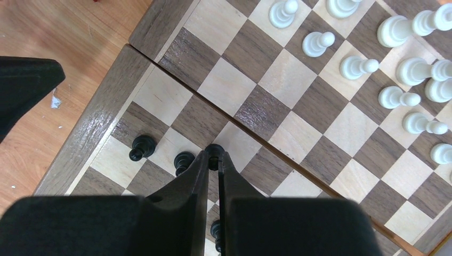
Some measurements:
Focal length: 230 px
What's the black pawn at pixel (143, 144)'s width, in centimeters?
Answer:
1.4 cm wide.
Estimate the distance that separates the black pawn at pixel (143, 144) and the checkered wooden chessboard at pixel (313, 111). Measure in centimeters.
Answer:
Close to 11.9 cm.
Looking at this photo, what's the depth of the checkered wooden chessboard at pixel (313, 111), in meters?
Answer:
I'd say 0.162 m.
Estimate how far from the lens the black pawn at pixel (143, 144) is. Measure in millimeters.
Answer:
Looks like 153 mm.
